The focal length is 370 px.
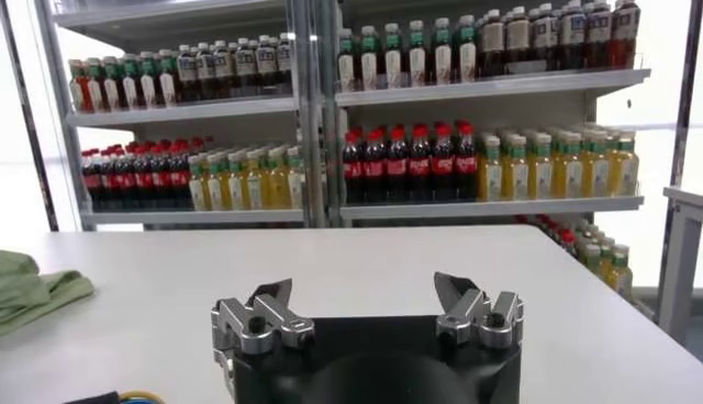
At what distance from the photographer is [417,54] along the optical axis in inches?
42.60

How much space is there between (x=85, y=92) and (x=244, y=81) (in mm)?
608

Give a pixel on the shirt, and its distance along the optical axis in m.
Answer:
(33,290), 0.478 m

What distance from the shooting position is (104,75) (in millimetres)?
1275

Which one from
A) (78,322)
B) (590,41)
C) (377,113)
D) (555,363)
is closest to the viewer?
(555,363)

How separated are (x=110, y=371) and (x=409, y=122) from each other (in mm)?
1251

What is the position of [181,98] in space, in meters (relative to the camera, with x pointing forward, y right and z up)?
(1.253, -0.600, 0.373)

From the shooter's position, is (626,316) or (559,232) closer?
(626,316)

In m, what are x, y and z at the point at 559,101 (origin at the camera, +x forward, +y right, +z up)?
(1.330, 0.750, 0.384)

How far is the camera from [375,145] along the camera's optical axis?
45.06 inches

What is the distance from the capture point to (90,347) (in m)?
0.40

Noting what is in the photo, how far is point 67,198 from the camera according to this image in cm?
210.6

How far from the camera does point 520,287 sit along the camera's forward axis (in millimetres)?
468

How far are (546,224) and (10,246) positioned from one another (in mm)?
1458

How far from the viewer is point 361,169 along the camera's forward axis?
1.16m

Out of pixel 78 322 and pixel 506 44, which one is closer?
pixel 78 322

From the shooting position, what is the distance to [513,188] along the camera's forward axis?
1.08 metres

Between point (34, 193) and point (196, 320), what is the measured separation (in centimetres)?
241.9
